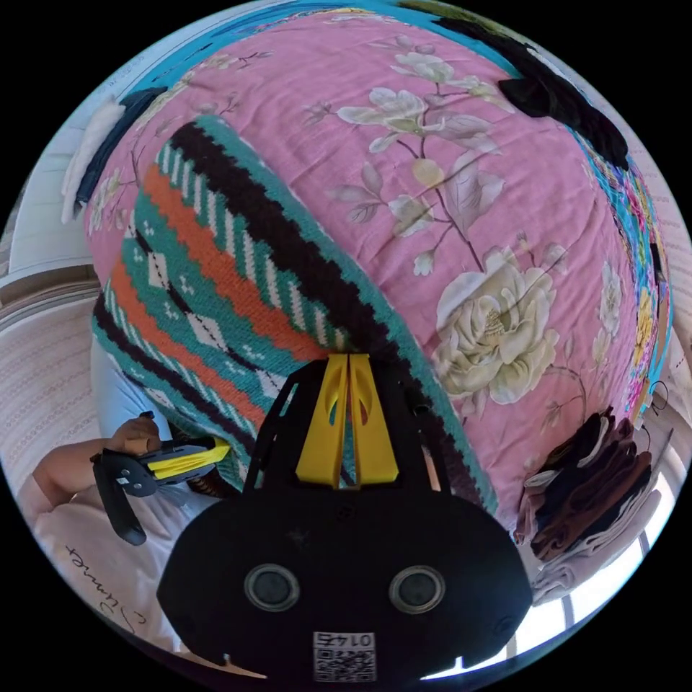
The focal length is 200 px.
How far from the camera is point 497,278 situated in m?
0.155

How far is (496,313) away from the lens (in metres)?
0.165

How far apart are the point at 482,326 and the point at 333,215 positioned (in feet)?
0.552

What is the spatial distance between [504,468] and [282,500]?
1.068 feet

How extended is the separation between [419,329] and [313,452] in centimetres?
14.5

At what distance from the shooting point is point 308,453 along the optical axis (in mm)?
66

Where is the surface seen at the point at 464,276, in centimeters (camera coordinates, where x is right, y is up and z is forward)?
(10.6, 7.0, 15.9)

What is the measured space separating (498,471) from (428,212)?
334 mm

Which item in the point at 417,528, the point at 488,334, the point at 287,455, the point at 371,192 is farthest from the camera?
the point at 488,334

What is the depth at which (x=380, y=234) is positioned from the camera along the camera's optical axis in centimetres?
14.6

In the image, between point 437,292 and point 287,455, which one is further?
point 437,292

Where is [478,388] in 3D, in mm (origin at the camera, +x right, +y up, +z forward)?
(135, -36, 182)

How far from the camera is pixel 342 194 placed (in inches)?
5.37

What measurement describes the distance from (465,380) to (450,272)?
0.105 metres

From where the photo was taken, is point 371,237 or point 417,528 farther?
point 371,237

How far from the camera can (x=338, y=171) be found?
129 millimetres

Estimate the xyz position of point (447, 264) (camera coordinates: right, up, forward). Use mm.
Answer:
(87, 79, 156)

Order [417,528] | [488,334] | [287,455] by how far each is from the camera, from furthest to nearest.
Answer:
1. [488,334]
2. [287,455]
3. [417,528]

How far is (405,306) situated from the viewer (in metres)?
0.169

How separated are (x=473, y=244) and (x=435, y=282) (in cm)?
5.4

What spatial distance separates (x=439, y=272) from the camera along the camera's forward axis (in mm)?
159

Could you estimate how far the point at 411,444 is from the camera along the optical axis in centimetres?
6.7

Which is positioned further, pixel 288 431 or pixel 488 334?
pixel 488 334
